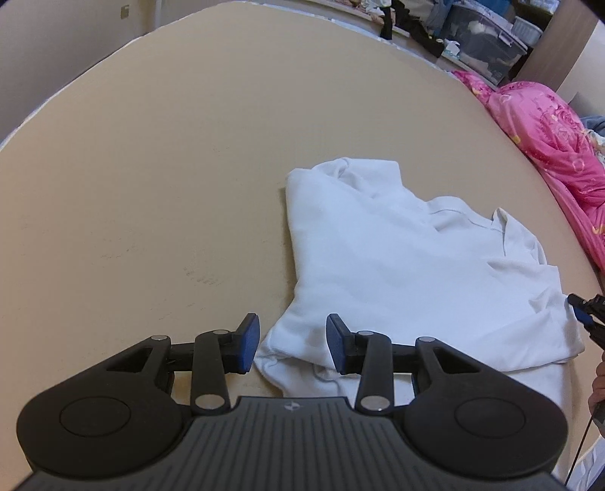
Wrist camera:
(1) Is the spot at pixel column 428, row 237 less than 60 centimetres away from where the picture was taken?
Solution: Yep.
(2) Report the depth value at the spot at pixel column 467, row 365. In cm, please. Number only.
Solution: 7.4
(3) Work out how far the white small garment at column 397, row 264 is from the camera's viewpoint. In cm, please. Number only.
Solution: 23.2
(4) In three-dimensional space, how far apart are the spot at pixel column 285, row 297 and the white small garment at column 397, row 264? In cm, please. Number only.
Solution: 10.0
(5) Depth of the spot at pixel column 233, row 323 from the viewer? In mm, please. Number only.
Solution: 193
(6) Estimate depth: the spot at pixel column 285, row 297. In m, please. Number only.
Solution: 0.215
